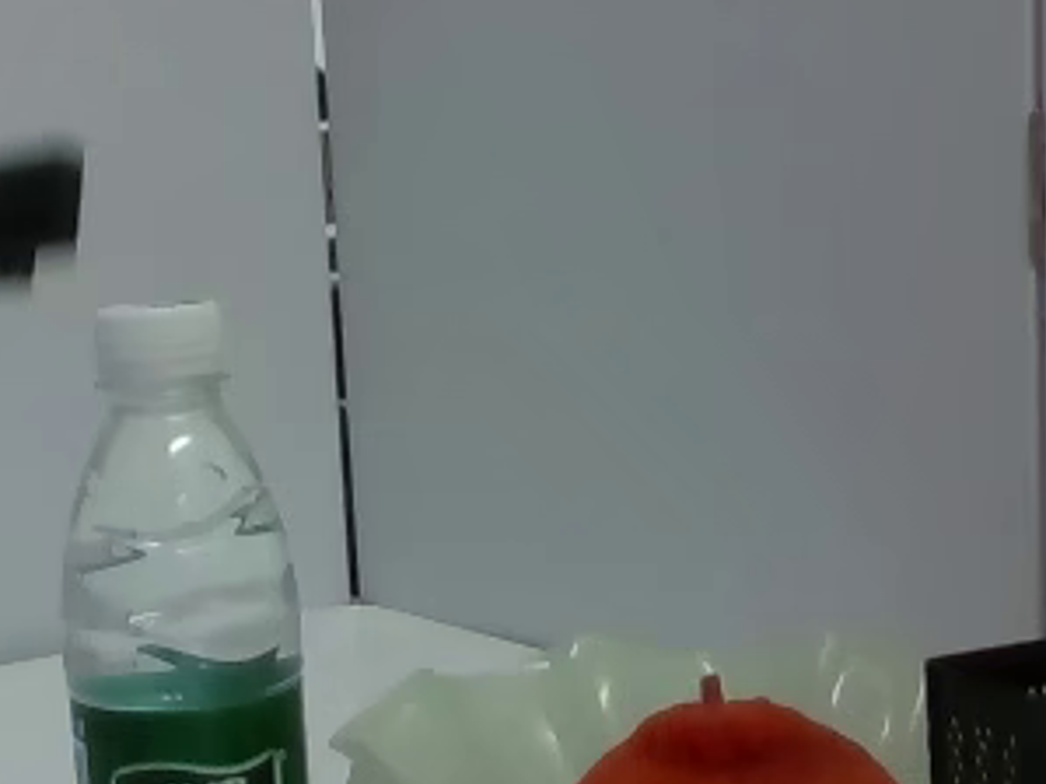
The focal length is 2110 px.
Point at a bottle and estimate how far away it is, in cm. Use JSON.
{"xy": [183, 663], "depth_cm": 51.4}
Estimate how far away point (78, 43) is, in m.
0.95
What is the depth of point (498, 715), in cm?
63.3
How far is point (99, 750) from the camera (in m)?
0.52
